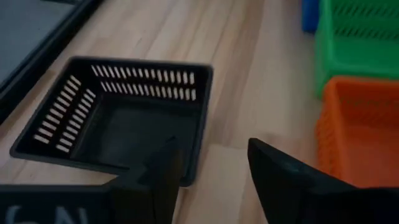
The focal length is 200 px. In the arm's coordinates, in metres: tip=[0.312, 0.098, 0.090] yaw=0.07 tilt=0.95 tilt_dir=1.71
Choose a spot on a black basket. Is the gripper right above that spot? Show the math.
Black basket: pixel (118, 118)
Spot straight below the gripper: (222, 192)
Error right in the picture ≈ -0.120 m
Error up in the picture ≈ 0.086 m
Picture right, in the arm's axes = (cos(yaw), sin(yaw)) = (cos(0.07), sin(0.07)) = (0.998, 0.070)
Picture up, in the arm's axes = (-sin(yaw), cos(yaw)) = (-0.070, 0.998)
Move = error right * picture right + error up * picture up = -0.120 * (0.998, 0.070) + 0.086 * (-0.070, 0.998) = (-0.126, 0.077) m
Target = tip + move = (0.312, 0.098) + (-0.126, 0.077) = (0.186, 0.175) m
Length of the move = sqrt((-0.126)^2 + 0.077^2) = 0.148 m
Lined up (within 0.02 m)? 0.148 >= 0.02, so no
